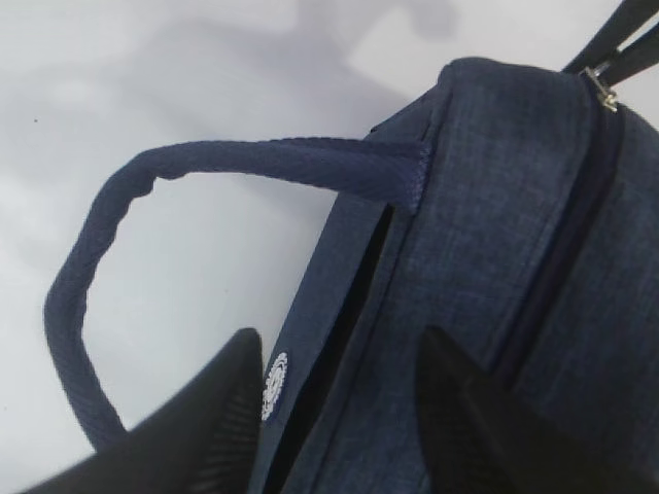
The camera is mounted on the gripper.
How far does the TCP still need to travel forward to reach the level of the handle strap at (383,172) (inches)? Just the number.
1.1

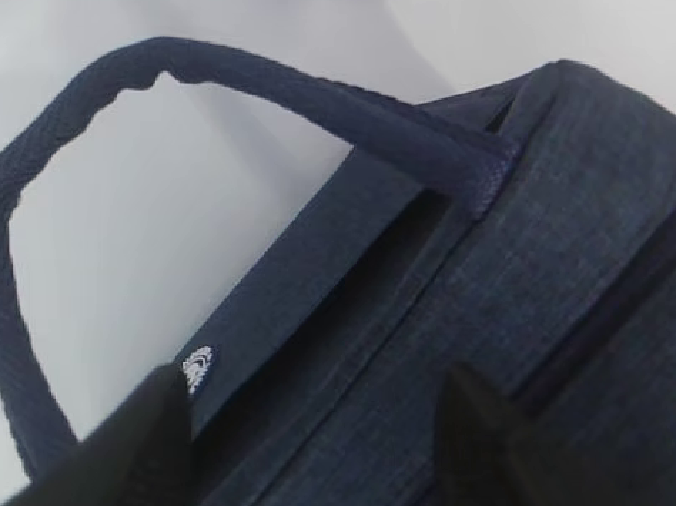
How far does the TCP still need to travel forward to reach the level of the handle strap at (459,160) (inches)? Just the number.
1.8

